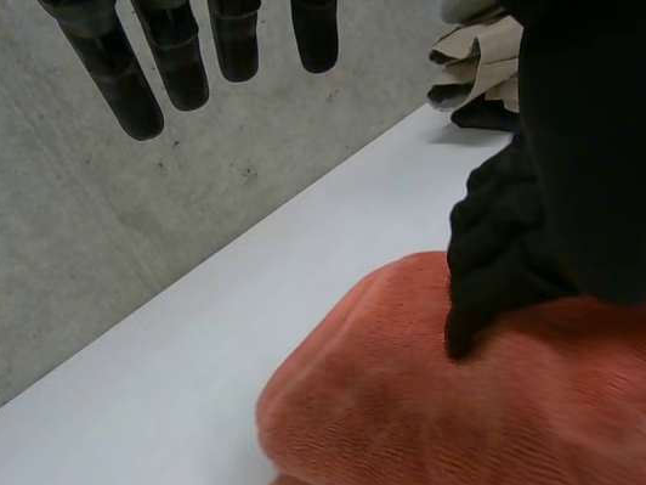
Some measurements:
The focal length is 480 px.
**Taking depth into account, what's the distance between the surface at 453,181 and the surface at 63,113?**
approximately 49.2 cm

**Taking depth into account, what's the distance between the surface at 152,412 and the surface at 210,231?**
approximately 36.2 cm

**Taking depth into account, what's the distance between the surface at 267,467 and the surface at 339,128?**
approximately 64.8 cm

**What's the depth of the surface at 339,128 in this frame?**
approximately 83.8 cm

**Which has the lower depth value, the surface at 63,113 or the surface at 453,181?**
the surface at 453,181

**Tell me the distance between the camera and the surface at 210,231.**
approximately 72.5 cm

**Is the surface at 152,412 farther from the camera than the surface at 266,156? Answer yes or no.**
no

